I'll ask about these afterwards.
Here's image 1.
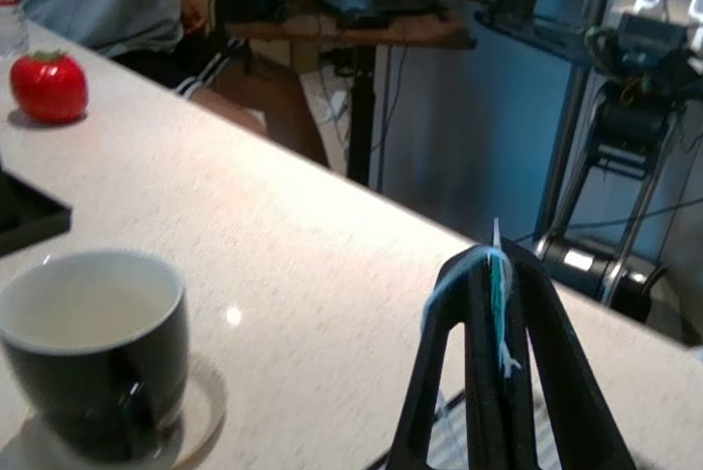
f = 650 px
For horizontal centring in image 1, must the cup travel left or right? right
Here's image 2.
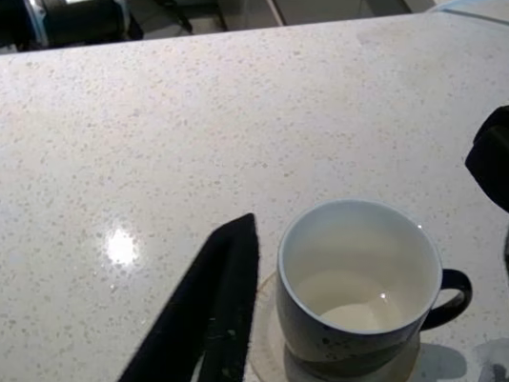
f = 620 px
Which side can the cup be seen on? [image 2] right
